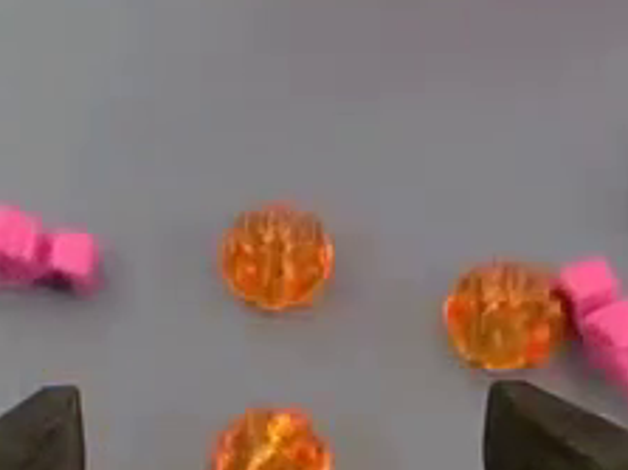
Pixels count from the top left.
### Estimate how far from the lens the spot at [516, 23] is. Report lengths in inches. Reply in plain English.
The range from the camera to the spot at [516, 23] is 9.7 inches.

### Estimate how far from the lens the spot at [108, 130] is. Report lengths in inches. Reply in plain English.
The range from the camera to the spot at [108, 130] is 8.8 inches.

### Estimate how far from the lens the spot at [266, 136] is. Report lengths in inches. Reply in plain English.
The range from the camera to the spot at [266, 136] is 8.9 inches.

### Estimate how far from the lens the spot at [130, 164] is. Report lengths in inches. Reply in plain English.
The range from the camera to the spot at [130, 164] is 8.6 inches.

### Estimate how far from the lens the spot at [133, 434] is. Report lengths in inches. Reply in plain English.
The range from the camera to the spot at [133, 434] is 7.3 inches.

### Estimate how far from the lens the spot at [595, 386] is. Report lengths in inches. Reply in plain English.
The range from the camera to the spot at [595, 386] is 7.8 inches.

